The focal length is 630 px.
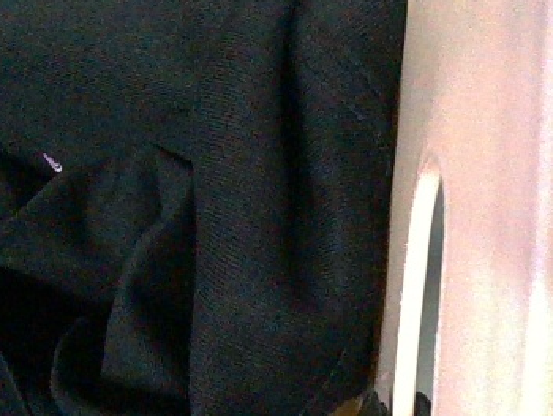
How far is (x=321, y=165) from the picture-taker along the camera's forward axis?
0.12 m

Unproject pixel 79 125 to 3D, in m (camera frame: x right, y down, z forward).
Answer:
(-0.057, -0.023, 0.191)

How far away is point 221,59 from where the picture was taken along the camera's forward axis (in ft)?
0.43

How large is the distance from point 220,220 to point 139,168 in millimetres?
76

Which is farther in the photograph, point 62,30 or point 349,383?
point 62,30

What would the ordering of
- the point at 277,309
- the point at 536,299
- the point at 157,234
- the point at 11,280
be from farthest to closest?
the point at 11,280 → the point at 157,234 → the point at 277,309 → the point at 536,299

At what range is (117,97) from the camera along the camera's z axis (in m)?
0.18

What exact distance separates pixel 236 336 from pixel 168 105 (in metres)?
0.08

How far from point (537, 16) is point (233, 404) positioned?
0.284ft

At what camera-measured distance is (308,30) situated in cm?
12.9

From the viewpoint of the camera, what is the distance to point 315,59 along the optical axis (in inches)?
5.01

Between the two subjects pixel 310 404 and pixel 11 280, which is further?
pixel 11 280

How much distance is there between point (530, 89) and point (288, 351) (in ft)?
0.24

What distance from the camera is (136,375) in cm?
14.8

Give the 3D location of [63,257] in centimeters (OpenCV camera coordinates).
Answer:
(-6.5, 1.5, 19.8)

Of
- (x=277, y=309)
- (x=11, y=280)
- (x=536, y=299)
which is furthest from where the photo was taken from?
(x=11, y=280)

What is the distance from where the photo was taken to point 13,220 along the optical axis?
19.5cm

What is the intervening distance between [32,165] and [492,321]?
179mm

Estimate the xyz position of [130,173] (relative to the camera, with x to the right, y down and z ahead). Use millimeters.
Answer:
(-43, -10, 192)

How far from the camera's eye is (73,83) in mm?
181

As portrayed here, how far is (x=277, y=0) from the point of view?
0.434 feet

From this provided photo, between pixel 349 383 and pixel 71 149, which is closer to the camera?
pixel 349 383

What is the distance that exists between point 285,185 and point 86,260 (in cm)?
9.8
